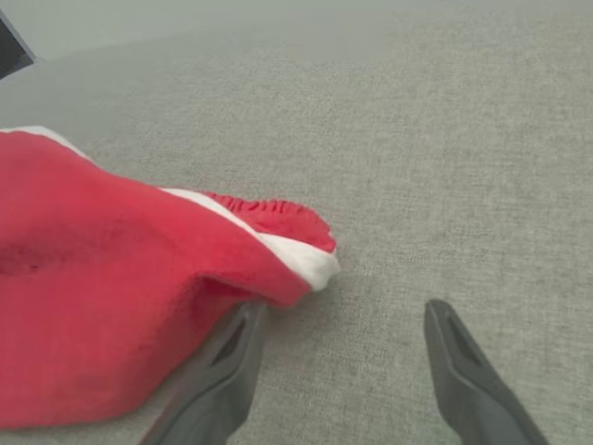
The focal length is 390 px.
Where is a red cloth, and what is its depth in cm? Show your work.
Pixel: (41, 279)
Edge pixels: (46, 138), (76, 422)
Size in the image = sqrt((76 - 46)^2 + (422 - 138)^2) = 286 px
Physical size: about 10.2 cm
Depth = focal length * physical size / size in the image = 390 * 10.2 / 286 = 13.9 cm
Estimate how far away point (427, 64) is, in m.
0.23
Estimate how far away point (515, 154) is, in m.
0.17
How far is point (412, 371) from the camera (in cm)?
12.4
